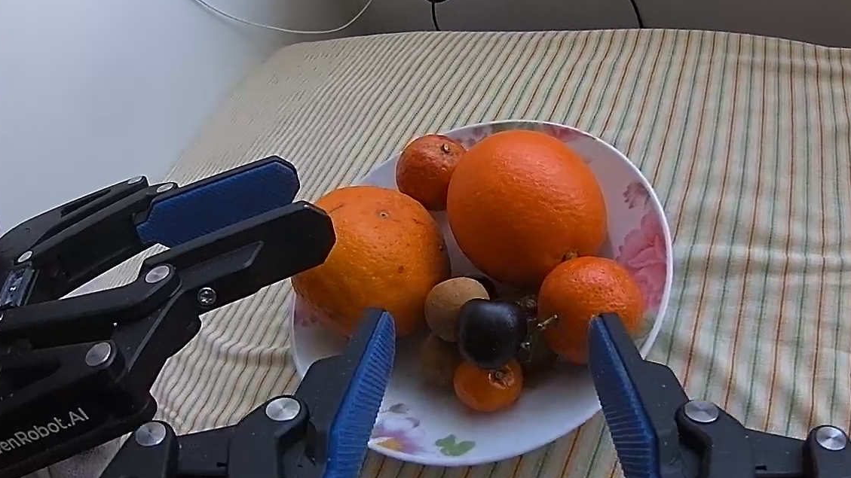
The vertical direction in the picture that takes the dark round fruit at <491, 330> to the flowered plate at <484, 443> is down.
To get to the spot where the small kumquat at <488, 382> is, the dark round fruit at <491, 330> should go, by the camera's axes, 0 cm left, 2 cm down and 1 cm forward.
